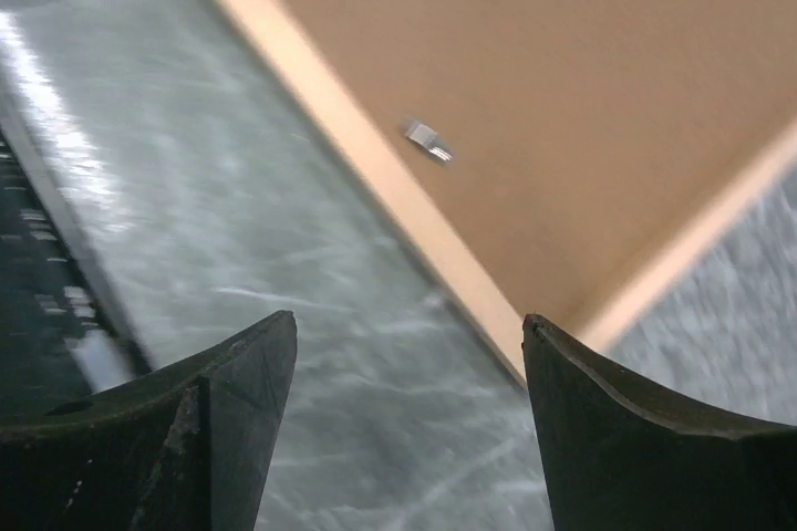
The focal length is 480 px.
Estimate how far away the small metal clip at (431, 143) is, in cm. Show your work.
Physical size: about 2.1 cm
Edges: (408, 124), (452, 159)
Size in pixels = sqrt((452 - 408)^2 + (159 - 124)^2) = 56 px
Distance from the camera = focal length * physical size / size in pixels = 480 * 2.1 / 56 = 18.0 cm
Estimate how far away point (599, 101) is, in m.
0.202
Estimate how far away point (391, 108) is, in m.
0.178
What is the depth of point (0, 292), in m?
0.156
